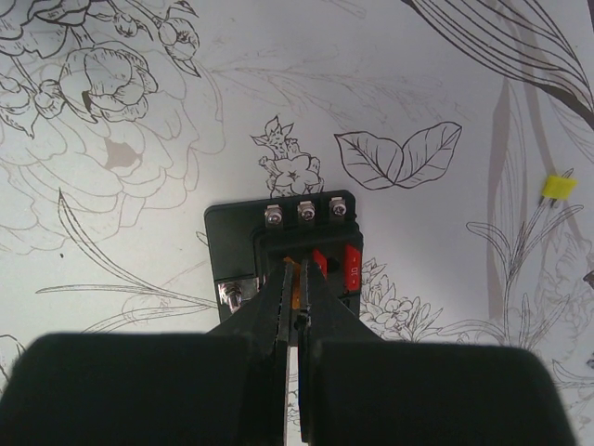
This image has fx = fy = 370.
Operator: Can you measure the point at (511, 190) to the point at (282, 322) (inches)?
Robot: About 7.0 in
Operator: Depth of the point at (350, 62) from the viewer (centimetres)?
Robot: About 15.4 cm
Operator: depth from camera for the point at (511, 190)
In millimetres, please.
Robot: About 205 mm
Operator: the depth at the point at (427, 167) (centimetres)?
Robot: About 18.4 cm
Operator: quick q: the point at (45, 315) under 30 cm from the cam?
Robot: Yep
